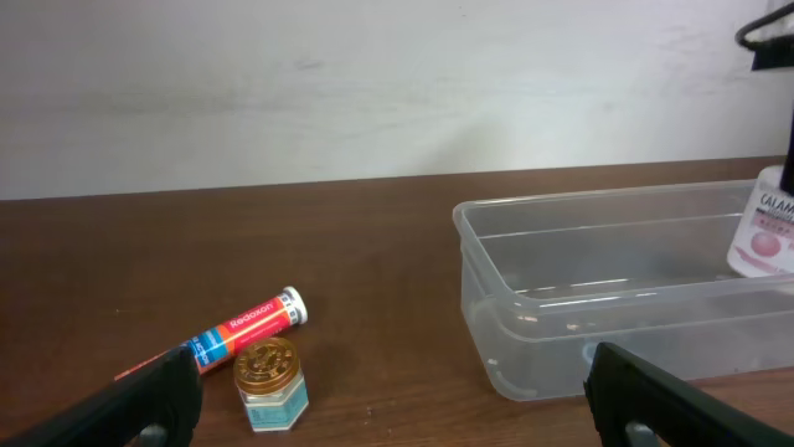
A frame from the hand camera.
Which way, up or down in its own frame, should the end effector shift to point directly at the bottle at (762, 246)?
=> Down.
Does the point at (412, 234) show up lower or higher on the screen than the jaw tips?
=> Higher.
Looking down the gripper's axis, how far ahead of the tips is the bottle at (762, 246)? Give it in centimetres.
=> 22.4 centimetres.
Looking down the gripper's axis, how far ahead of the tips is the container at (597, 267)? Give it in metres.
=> 0.252 metres.
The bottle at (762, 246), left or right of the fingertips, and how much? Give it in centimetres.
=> Right: 30.7 centimetres.
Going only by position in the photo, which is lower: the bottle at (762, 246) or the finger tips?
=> The finger tips.
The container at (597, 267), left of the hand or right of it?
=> Right.
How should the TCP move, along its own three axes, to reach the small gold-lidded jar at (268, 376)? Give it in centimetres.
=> Left: 8.2 centimetres, down: 12.7 centimetres, forward: 11.5 centimetres.
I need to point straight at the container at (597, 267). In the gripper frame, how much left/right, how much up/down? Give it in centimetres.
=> Right: 18.8 centimetres, down: 13.1 centimetres.
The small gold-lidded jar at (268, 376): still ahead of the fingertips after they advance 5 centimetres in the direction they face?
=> Yes.
